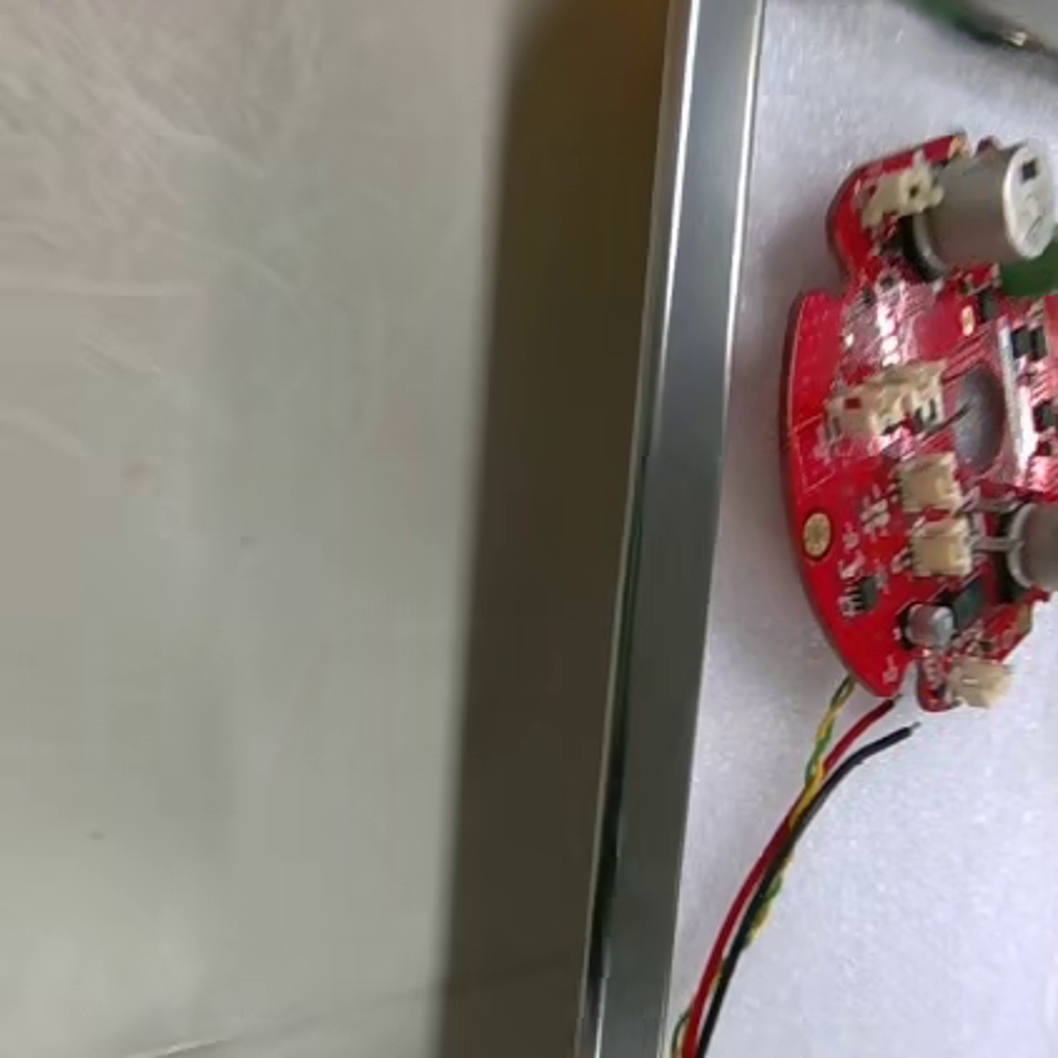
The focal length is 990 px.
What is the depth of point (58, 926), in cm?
11.6
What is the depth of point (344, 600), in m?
0.129
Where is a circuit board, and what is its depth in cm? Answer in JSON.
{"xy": [871, 397], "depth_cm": 14.2}
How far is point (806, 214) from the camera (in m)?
0.157
